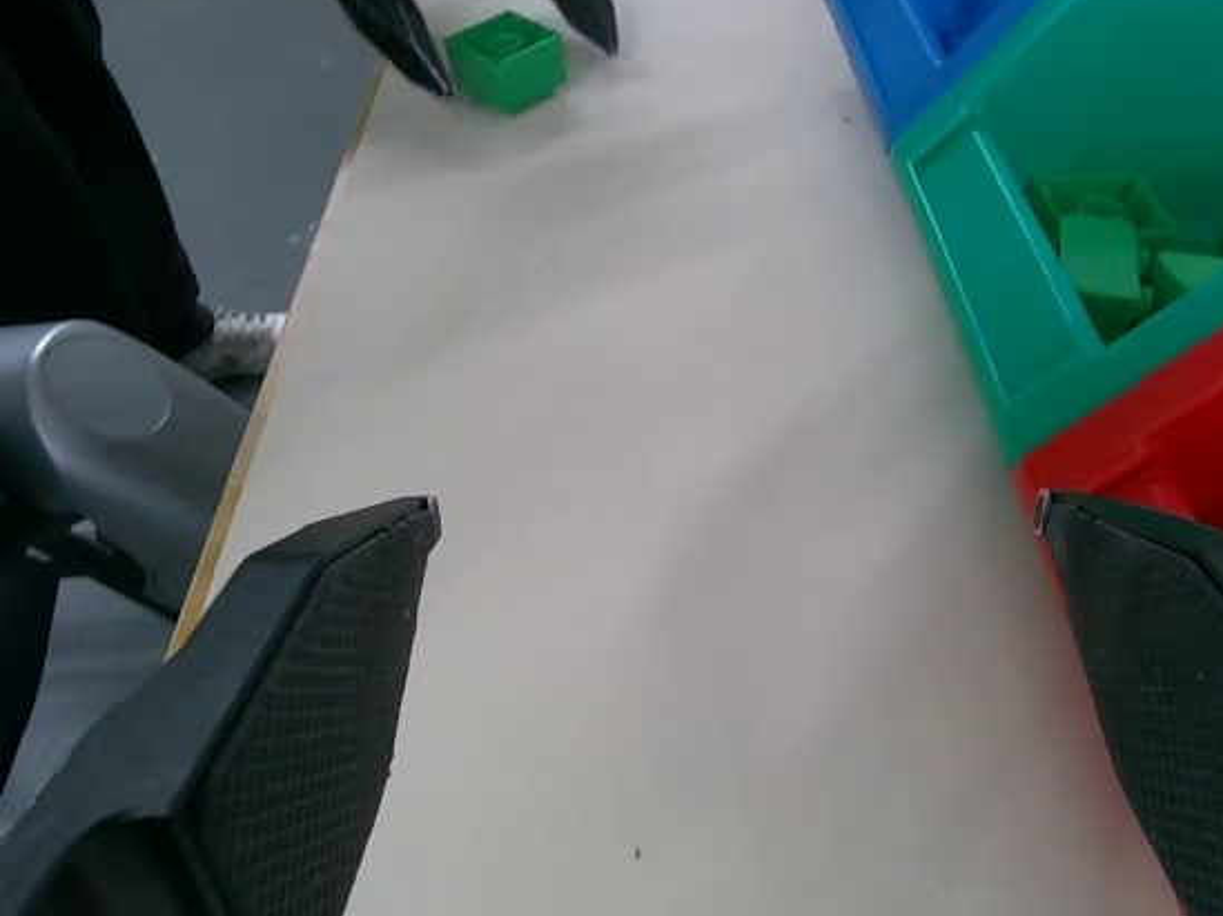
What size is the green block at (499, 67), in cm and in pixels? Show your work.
True size ~ 4.3 cm
Edge pixels: (457, 86), (559, 40)
Apparent size = sqrt((559 - 457)**2 + (86 - 40)**2) = 112 px
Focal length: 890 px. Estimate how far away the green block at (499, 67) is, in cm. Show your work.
Depth = focal length * true size / apparent size = 890 * 4.3 / 112 = 34.2 cm
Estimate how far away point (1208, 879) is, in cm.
7.1
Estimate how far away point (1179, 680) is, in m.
0.075
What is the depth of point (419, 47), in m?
0.317
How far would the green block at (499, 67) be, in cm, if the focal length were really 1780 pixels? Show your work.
Depth = focal length * true size / apparent size = 1780 * 4.3 / 112 = 68.3 cm
